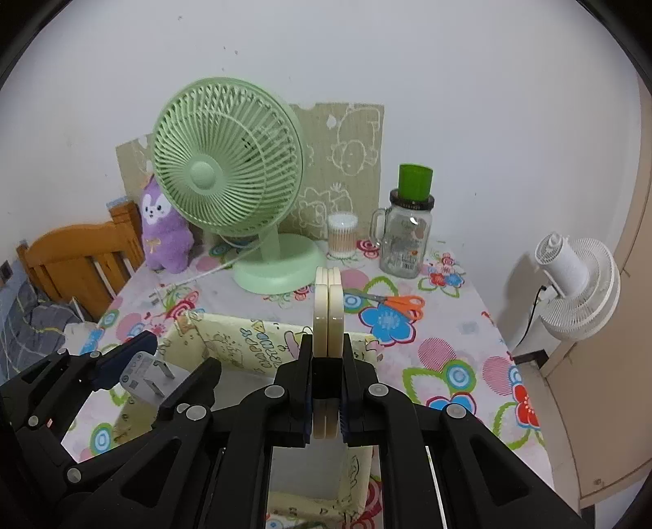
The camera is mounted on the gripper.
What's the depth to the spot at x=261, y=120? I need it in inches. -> It's about 8.3 in away.
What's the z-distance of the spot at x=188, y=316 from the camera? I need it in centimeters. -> Roughly 23.0 cm.
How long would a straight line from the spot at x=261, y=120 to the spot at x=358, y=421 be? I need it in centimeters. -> It's about 26.1 cm.
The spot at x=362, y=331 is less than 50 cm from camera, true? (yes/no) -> Yes.
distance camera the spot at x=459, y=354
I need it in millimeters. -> That's 292 mm.
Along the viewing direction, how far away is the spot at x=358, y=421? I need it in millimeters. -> 69 mm from the camera.
